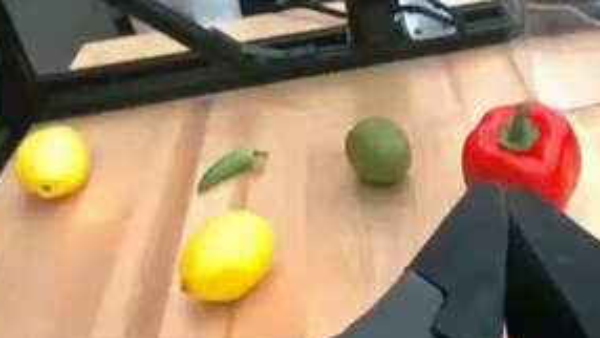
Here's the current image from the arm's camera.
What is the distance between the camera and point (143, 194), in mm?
611 millimeters
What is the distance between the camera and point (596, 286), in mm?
69 millimeters
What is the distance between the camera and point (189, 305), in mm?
490 millimeters
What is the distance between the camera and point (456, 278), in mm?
72 millimeters
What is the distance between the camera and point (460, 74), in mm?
658 millimeters
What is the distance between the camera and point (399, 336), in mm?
62 millimeters
